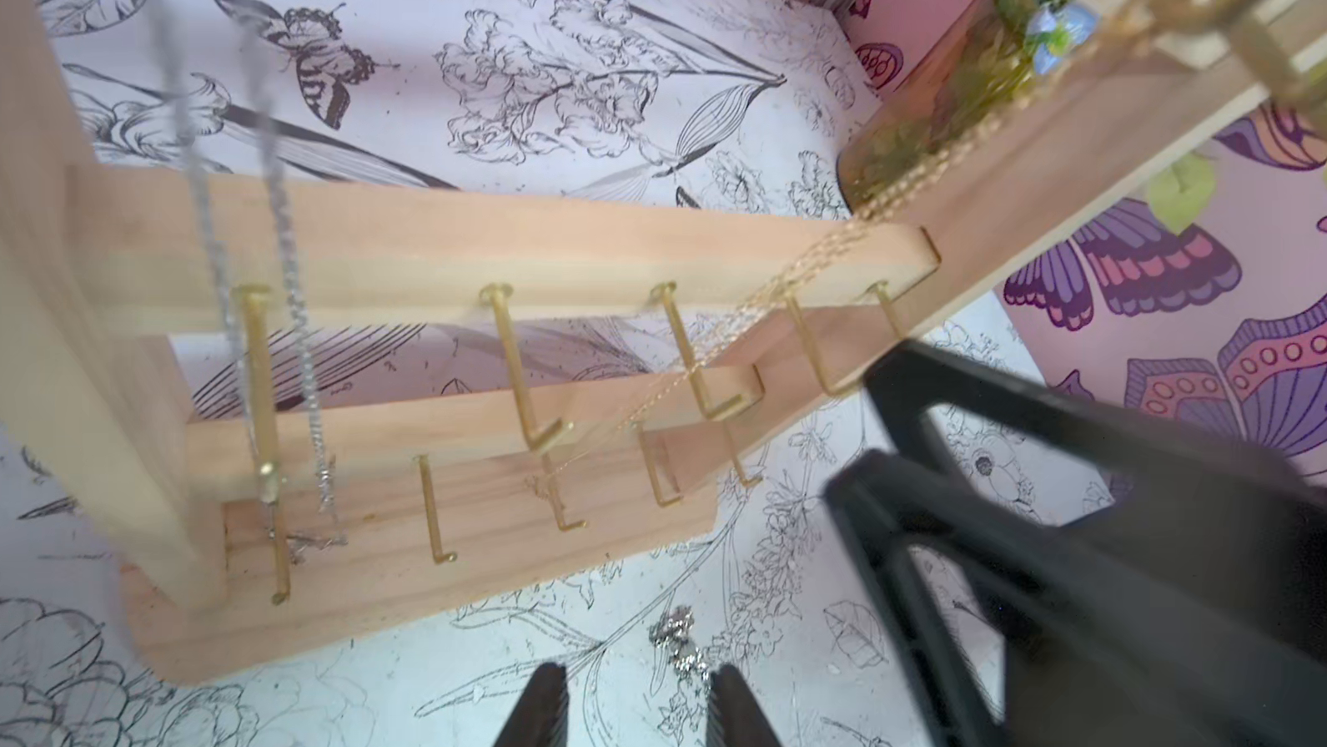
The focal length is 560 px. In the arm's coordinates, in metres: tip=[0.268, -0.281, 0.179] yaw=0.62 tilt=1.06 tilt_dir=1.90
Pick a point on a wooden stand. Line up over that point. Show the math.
Wooden stand: at (32, 249)
Going straight down, the gripper lands at: (449, 713)
Gap right in the picture ≈ -0.099 m
Gap up in the picture ≈ 0.049 m
Picture right, in the arm's axes = (cos(yaw), sin(yaw)) = (cos(0.62), sin(0.62)) = (0.814, 0.581)
Picture up, in the arm's axes = (-sin(yaw), cos(yaw)) = (-0.581, 0.814)
Move = gap right × picture right + gap up × picture up = -0.099 × (0.814, 0.581) + 0.049 × (-0.581, 0.814) = (-0.109, -0.018) m
Goal = tip + move = (0.268, -0.281) + (-0.109, -0.018) = (0.159, -0.299) m
Distance to move = √((-0.109)² + (-0.018)²) = 0.110 m
Lined up before the move (within 0.02 m)? 0.110 ≥ 0.02, so no
